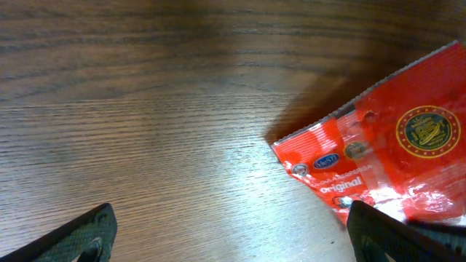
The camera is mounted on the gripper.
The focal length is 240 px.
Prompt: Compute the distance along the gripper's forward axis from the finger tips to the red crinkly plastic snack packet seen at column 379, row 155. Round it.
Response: 0.04 m

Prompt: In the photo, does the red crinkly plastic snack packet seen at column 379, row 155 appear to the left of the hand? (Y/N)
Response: N

